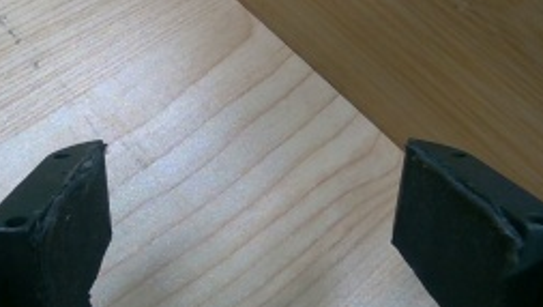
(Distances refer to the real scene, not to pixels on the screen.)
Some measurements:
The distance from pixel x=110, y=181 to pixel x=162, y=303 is 4cm.
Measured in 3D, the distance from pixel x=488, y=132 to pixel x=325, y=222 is 5cm.
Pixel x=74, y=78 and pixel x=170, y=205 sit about 5cm from each other.
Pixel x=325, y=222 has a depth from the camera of 13cm.
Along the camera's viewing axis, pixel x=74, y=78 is 13cm out.
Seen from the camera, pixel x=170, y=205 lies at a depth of 12cm.
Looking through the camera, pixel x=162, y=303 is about 11cm away.
